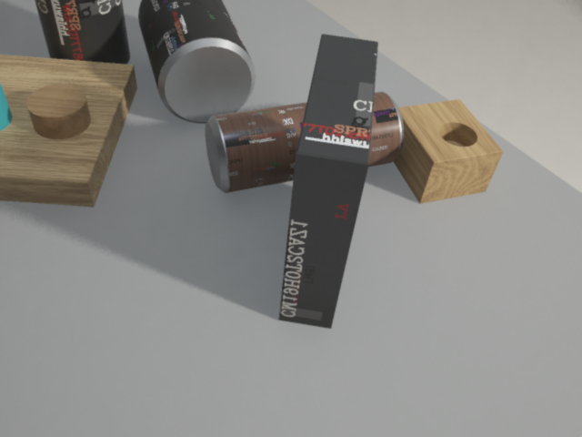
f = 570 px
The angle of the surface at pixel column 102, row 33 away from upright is 0°.
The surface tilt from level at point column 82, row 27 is 90°.
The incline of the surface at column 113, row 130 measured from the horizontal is 88°.
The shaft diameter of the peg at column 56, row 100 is 0.039 m.
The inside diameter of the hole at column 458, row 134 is 0.027 m.
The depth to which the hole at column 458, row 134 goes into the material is 0.017 m.
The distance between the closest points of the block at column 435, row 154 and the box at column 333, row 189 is 0.055 m.
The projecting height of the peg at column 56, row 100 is 0.019 m.
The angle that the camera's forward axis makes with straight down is 43°.
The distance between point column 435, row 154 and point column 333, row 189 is 0.159 m.
